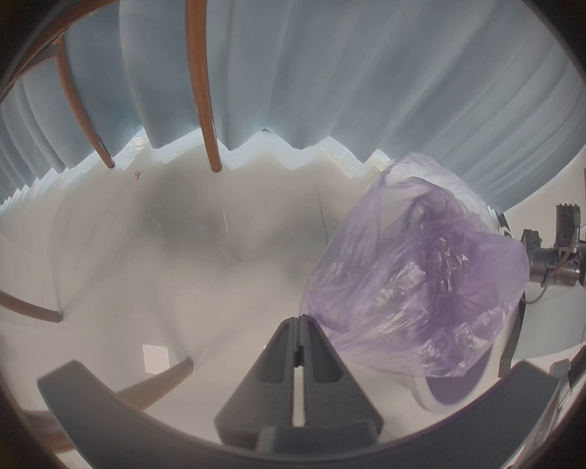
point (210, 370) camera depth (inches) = 8.3
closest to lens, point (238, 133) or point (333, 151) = point (238, 133)
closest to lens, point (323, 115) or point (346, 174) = point (323, 115)
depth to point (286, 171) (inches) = 16.4
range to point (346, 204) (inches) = 16.6
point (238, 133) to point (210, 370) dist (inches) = 19.2
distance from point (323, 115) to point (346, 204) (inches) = 9.2
